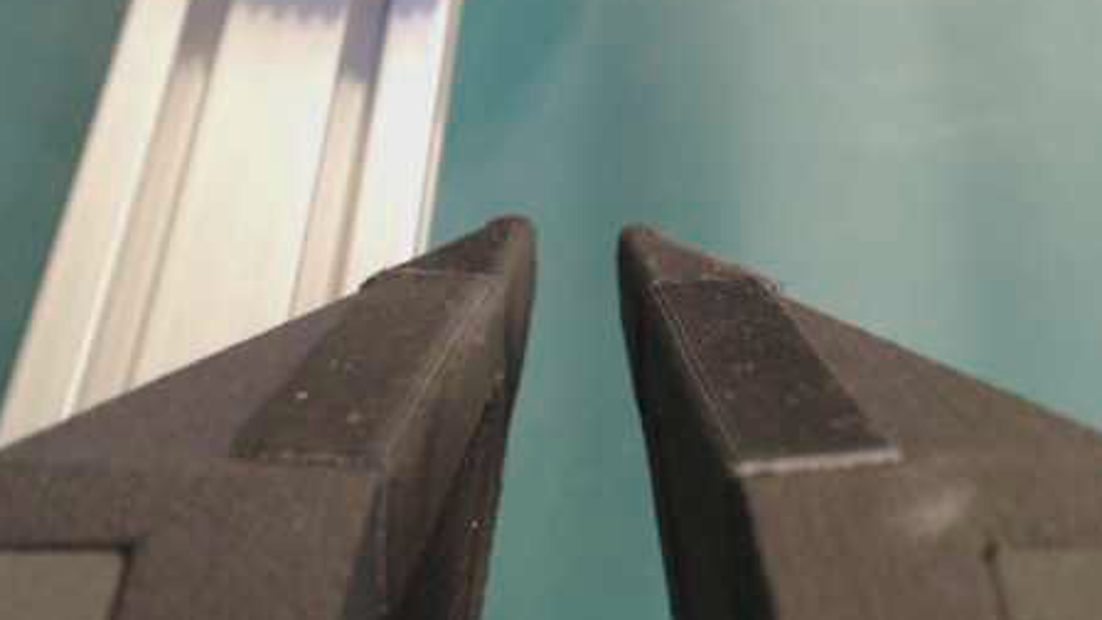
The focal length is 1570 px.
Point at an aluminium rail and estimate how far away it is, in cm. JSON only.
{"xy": [271, 104], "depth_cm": 31.2}
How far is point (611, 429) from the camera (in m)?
0.282
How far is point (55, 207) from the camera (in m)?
0.302
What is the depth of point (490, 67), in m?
0.339
